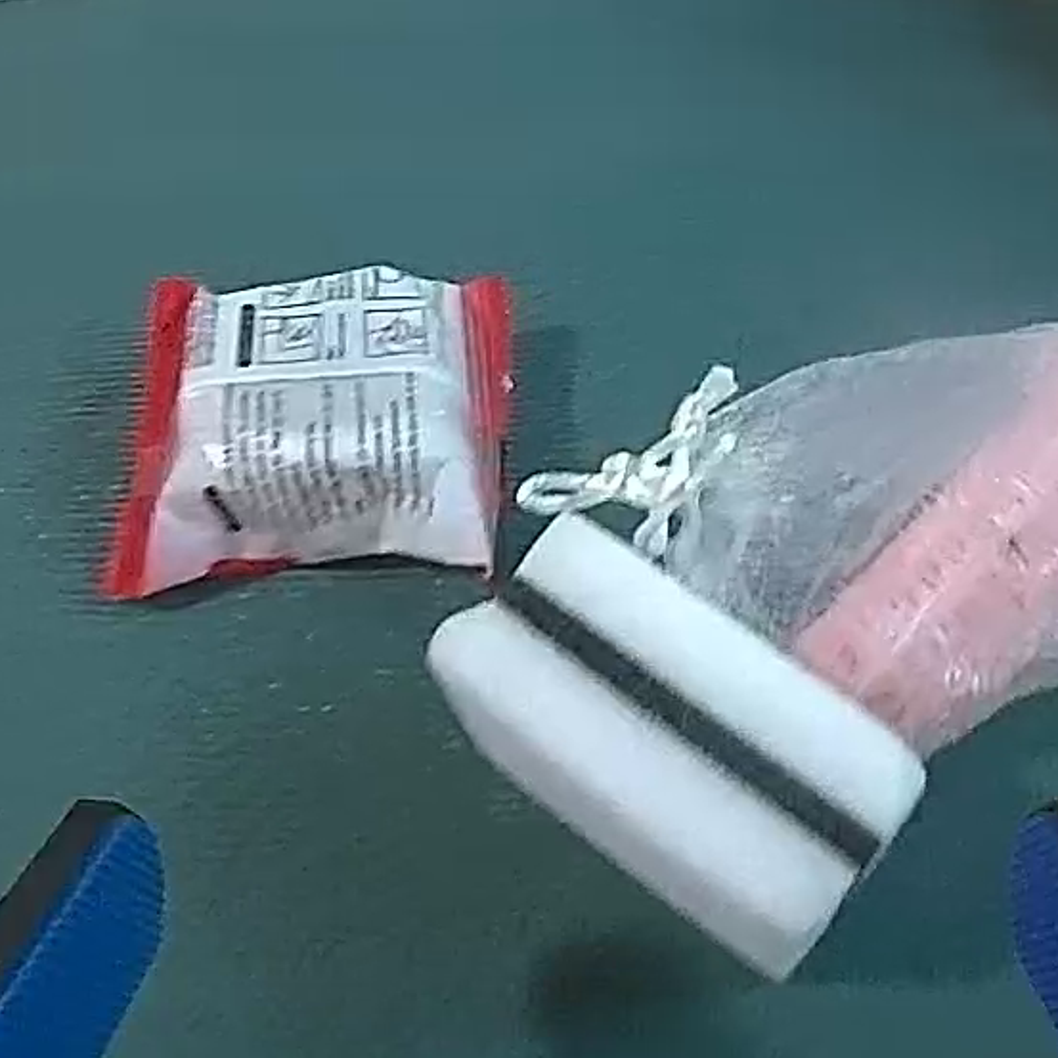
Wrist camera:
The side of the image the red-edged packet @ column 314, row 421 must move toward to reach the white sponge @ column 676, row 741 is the right.
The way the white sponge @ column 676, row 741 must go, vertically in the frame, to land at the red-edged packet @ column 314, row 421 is up.
